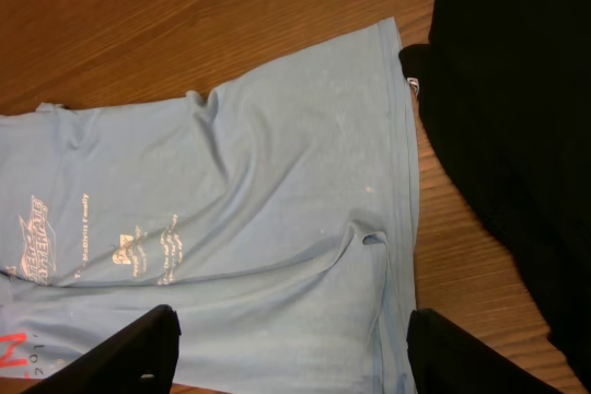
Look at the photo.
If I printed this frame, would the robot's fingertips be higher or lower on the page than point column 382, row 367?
higher

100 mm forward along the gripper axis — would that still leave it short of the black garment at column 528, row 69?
yes

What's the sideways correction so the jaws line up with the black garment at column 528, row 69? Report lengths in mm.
right: 187 mm

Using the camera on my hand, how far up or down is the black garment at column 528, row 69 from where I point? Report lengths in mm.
up: 46 mm

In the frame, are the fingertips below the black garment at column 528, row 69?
yes

